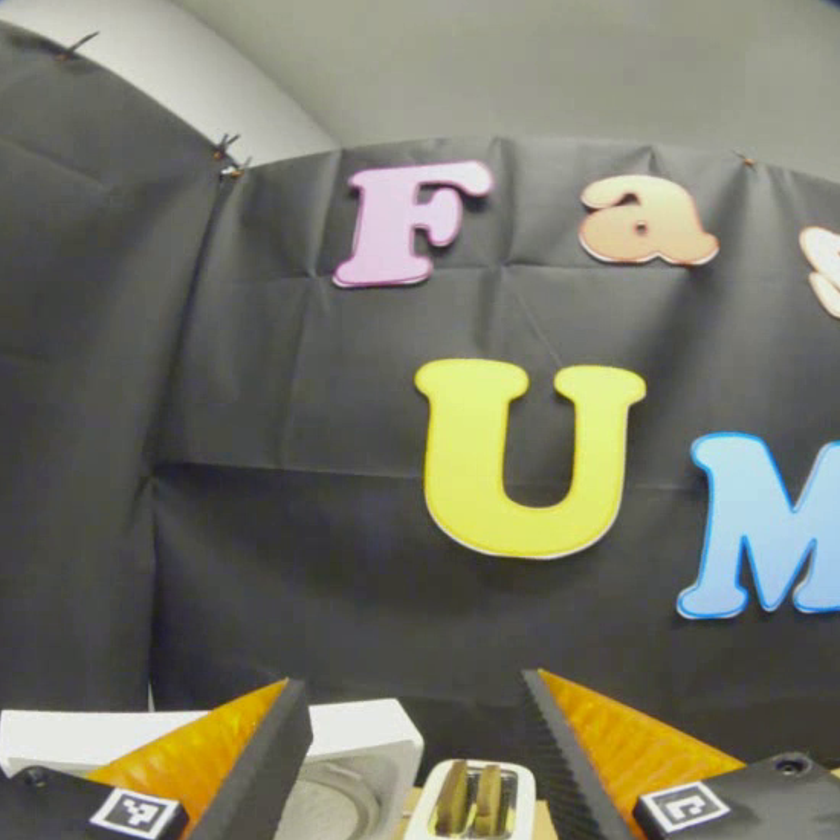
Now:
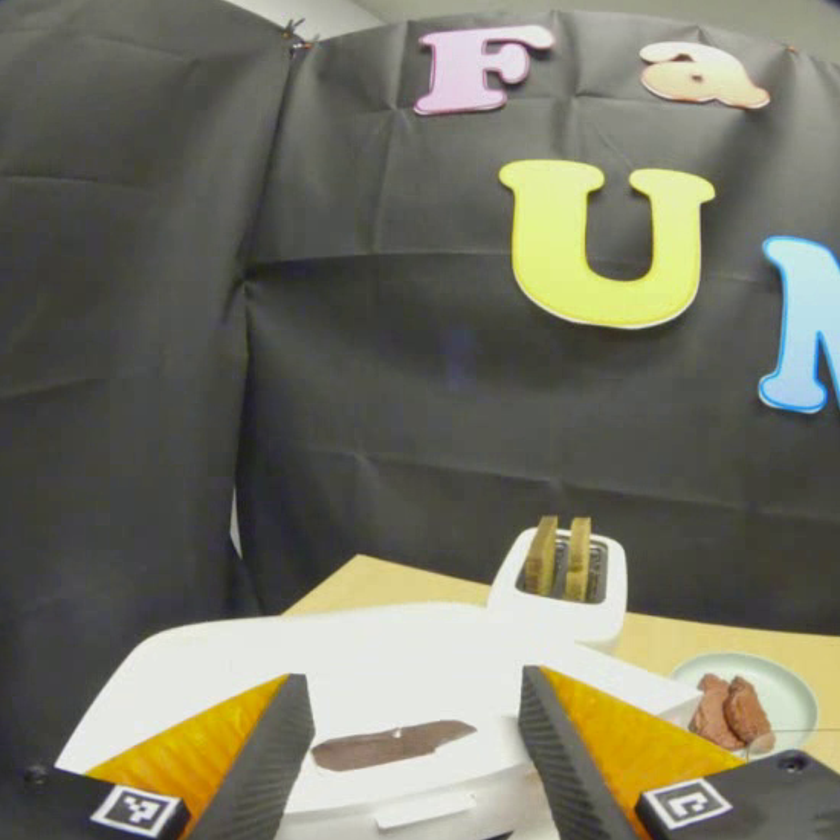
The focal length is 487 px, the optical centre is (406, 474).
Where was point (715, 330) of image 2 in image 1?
[636, 545]
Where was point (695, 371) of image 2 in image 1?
[613, 591]
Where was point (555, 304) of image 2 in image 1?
[468, 536]
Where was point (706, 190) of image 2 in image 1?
[636, 387]
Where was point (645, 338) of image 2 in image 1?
[562, 563]
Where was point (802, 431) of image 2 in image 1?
[721, 633]
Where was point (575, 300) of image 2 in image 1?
[489, 531]
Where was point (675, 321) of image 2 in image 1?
[594, 546]
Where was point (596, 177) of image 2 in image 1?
[519, 380]
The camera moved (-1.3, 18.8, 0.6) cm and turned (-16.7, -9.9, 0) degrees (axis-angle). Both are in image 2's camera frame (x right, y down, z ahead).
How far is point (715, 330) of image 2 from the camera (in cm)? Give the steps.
Match in image 1: (636, 545)
Lens distortion: too large to triangulate
Depth by eye ≈ 61.4 cm
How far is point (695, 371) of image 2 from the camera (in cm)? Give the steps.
Match in image 1: (613, 591)
Lens distortion: too large to triangulate
Depth by eye ≈ 64.2 cm
